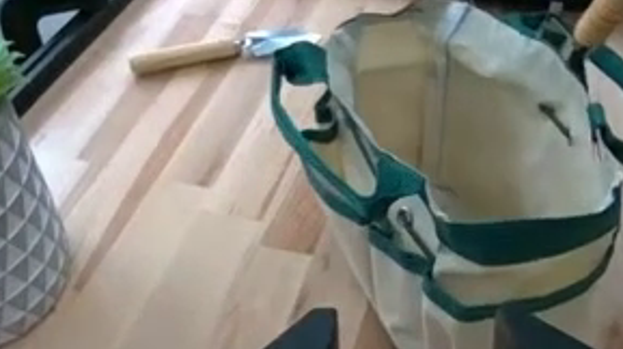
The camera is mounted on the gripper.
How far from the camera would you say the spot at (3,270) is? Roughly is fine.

I'd estimate 39 cm.

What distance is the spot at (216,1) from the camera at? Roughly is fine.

The camera is 74 cm from the spot at (216,1).

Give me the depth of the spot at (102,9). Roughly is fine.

70 cm, roughly.

